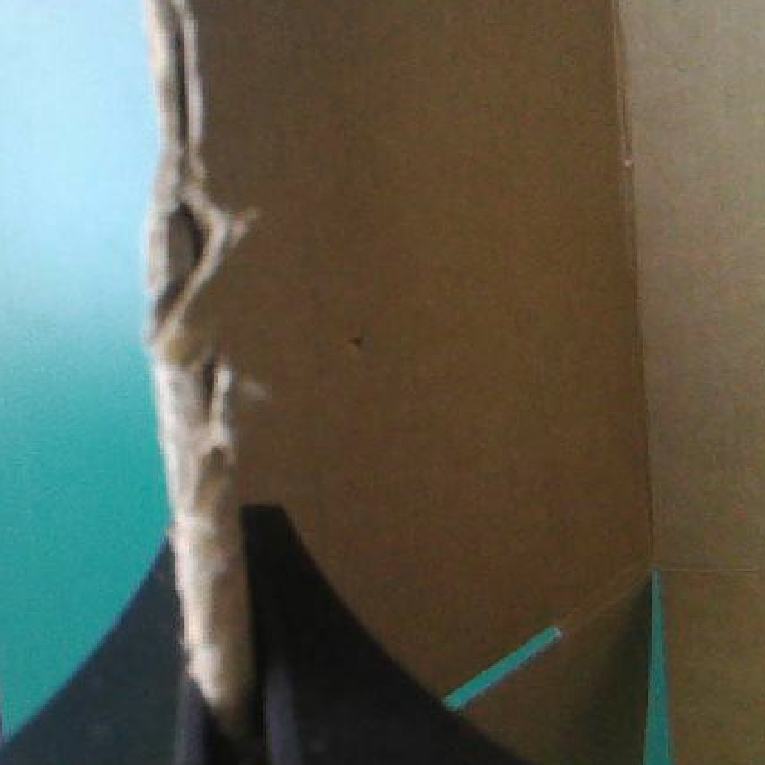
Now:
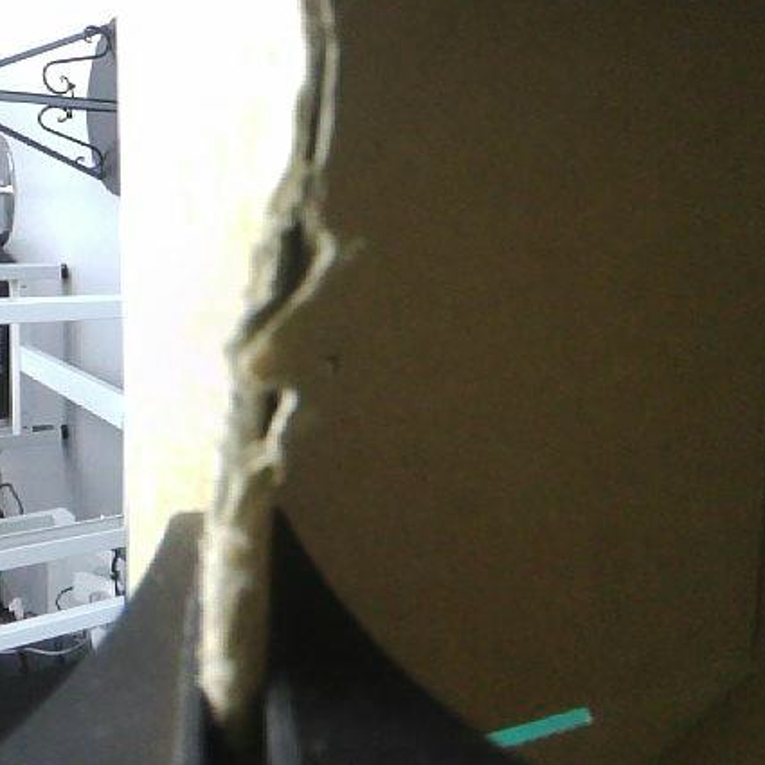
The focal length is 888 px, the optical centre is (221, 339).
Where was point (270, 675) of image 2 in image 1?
on the gripper
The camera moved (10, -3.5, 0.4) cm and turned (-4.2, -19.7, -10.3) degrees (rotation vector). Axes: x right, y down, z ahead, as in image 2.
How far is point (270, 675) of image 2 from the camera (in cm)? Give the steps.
In image 1: it moves with the camera, so can't triangulate
Estimated depth ≈ 7.8 cm
